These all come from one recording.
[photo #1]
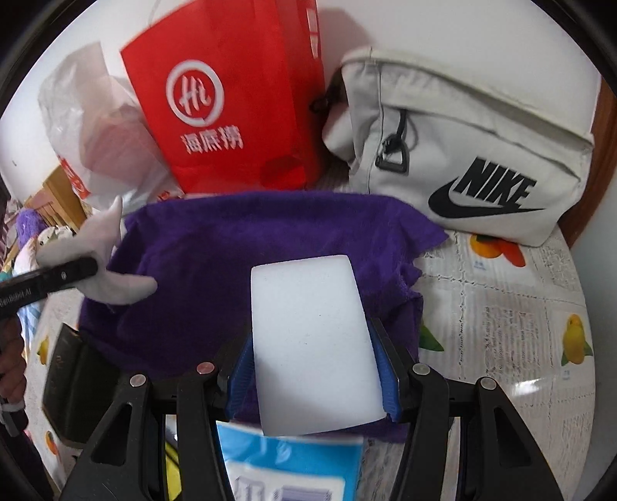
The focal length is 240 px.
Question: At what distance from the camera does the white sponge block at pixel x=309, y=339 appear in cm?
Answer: About 9.6 cm from the camera.

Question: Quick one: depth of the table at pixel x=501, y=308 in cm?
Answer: 17.7 cm from the camera.

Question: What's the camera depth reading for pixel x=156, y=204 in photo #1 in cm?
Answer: Estimated at 26.8 cm.

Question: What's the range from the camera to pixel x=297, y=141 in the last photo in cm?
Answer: Pixel x=297, y=141 in the last photo sits about 22.7 cm away.

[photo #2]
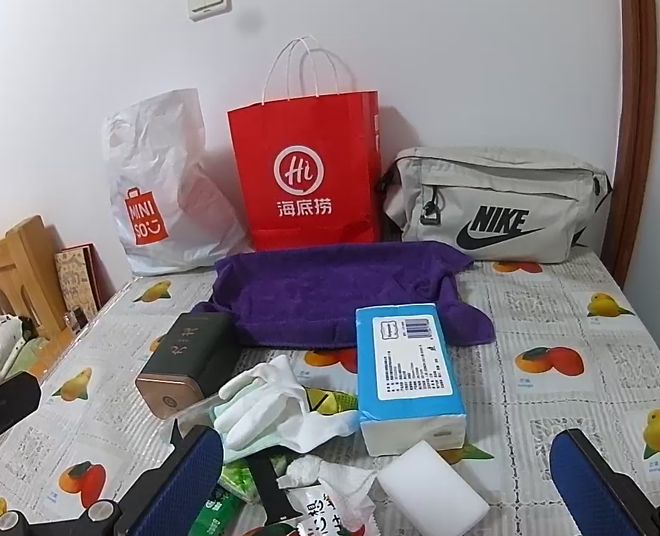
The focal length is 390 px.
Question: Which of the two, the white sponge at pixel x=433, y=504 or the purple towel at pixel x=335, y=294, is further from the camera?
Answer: Looks like the purple towel.

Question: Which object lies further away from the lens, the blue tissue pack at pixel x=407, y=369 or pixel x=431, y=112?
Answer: Pixel x=431, y=112 is further away.

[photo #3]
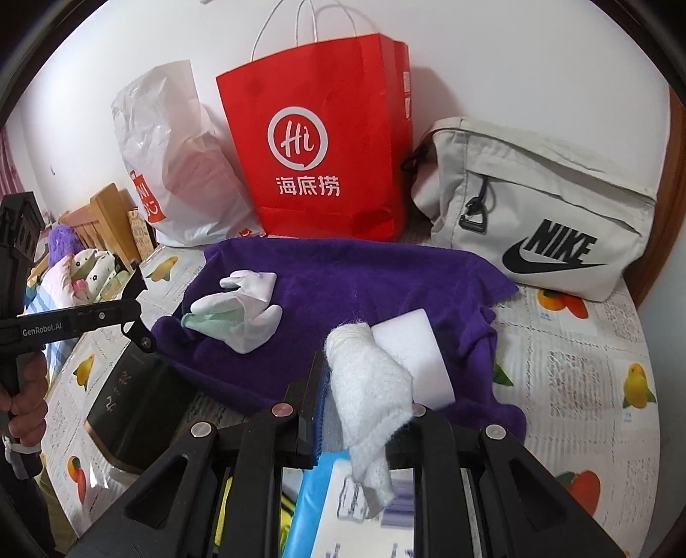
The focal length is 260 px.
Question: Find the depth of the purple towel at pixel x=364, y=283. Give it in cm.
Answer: It's about 30.6 cm away.

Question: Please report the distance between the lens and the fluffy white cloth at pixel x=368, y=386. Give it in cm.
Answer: Around 8.7 cm.

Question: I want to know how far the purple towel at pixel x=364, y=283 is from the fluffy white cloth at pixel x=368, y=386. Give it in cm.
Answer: roughly 22.4 cm

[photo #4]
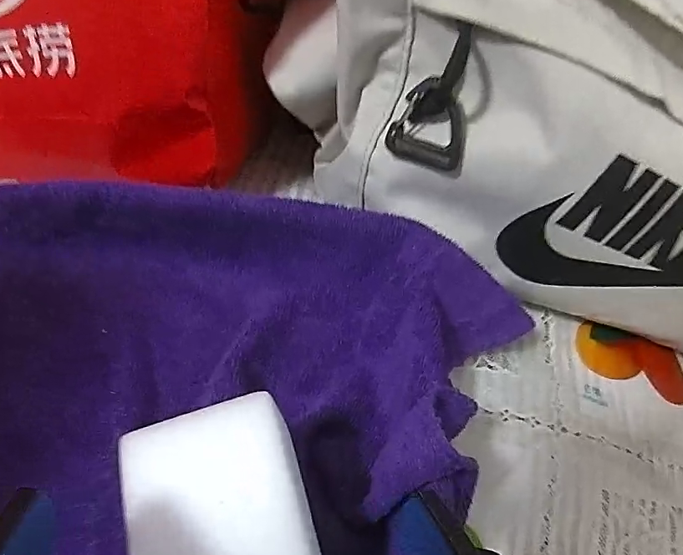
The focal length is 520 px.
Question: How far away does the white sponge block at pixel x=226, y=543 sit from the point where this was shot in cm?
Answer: I'd estimate 11.5 cm.

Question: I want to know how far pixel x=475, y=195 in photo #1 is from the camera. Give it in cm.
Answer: I'd estimate 18.4 cm.

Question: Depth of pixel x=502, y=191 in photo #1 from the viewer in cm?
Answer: 17.0 cm from the camera.

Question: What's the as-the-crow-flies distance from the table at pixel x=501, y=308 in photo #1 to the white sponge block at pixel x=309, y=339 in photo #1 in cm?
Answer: I get 20.5 cm.

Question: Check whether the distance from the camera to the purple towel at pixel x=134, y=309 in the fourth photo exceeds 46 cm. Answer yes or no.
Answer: no

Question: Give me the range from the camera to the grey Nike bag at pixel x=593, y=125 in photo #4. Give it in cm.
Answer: Depth: 18.7 cm.

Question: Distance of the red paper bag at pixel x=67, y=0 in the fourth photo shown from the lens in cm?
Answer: It's roughly 18.3 cm from the lens.

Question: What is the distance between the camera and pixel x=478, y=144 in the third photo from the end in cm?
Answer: It's about 65.7 cm away.

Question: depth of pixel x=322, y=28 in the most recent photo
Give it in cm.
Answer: Roughly 22.7 cm.

